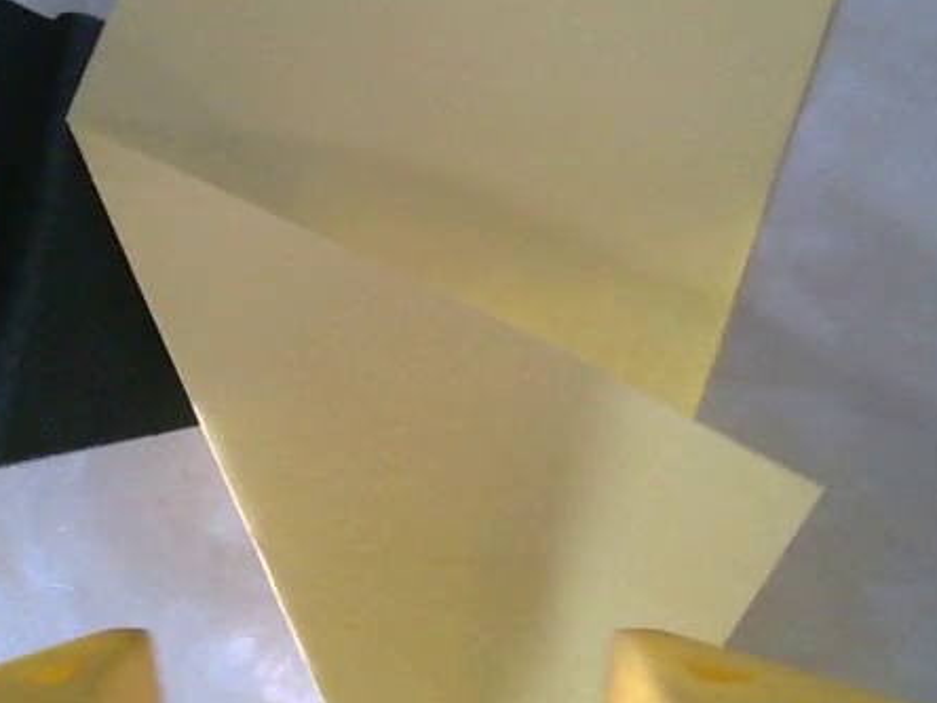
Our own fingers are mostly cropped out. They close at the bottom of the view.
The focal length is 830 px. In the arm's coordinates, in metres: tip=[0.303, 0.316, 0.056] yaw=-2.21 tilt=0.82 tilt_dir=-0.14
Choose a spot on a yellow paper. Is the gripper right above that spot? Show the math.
Yellow paper: at (507, 66)
Where the gripper would land: (459, 654)
Error right in the picture ≈ 0.011 m
Error up in the picture ≈ 0.087 m
Picture right, in the arm's axes = (cos(yaw), sin(yaw)) = (cos(-2.21), sin(-2.21)) = (-0.597, -0.803)
Picture up, in the arm's axes = (-sin(yaw), cos(yaw)) = (0.803, -0.597)
Move = error right × picture right + error up × picture up = 0.011 × (-0.597, -0.803) + 0.087 × (0.803, -0.597) = (0.063, -0.061) m
Target = tip + move = (0.303, 0.316) + (0.063, -0.061) = (0.366, 0.255) m
Length of the move = √(0.063² + (-0.061)²) = 0.088 m
Lined up (within 0.02 m)? 0.088 ≥ 0.02, so no
